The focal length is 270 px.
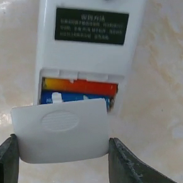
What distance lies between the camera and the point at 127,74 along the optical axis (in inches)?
6.02

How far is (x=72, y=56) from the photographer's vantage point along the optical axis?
14.5 centimetres

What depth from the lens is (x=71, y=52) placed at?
14.4 cm

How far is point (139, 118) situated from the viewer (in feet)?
1.01

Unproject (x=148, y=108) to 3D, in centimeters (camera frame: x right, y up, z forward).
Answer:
(6.3, -1.9, 31.0)

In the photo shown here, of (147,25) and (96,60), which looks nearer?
(96,60)

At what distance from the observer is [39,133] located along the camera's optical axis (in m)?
0.14

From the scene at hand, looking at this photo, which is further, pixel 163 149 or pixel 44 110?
pixel 163 149

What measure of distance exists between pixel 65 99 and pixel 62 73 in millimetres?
16

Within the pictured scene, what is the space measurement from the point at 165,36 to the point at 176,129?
4.10 inches

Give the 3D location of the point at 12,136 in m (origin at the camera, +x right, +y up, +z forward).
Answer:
(-0.040, -0.023, 0.136)

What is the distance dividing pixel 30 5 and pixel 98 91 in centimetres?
19.5

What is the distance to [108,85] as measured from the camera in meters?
0.15

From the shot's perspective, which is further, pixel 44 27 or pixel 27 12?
pixel 27 12

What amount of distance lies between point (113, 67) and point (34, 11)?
0.19 m

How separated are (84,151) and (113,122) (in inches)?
6.18

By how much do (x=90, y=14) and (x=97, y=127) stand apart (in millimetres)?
58

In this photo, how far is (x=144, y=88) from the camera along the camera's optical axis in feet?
1.02

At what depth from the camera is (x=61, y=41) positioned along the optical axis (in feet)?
0.46

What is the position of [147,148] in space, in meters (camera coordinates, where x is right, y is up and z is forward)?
(0.062, -0.063, 0.307)

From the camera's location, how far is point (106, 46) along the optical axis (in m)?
0.14
